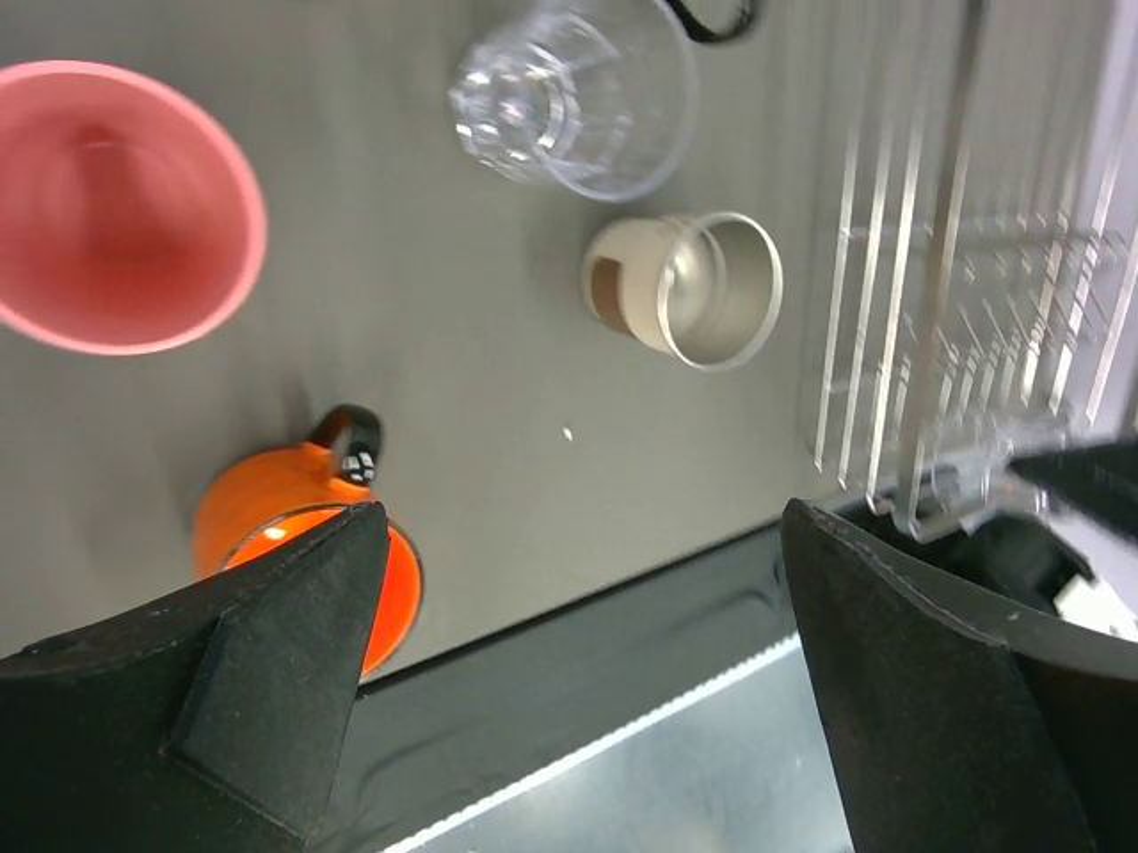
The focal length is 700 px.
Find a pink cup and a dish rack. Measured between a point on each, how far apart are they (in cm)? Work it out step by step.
Pink cup: pixel (132, 208), depth: about 27.6 cm
Dish rack: pixel (973, 265), depth: about 58.2 cm
Difference across the image: about 51.6 cm
Depth difference = 58.2 - 27.6 = 30.6 cm
Straight-line distance = sqrt(difference across the image^2 + depth difference^2) = sqrt(51.6^2 + 30.6^2) = 60.0 cm
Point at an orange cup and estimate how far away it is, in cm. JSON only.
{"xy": [274, 496], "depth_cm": 28.0}
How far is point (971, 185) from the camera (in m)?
0.549
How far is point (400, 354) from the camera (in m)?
0.354
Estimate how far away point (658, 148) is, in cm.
35.1
